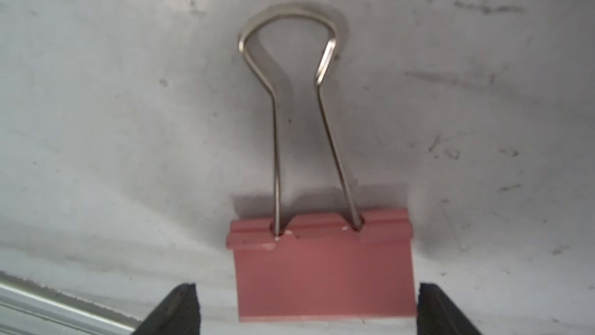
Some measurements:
Describe the move, relative to the hand, that would put the fingertips at the salmon-pink binder clip at pixel <325, 268>.
right by 0.2 inches, up by 0.5 inches and forward by 0.1 inches

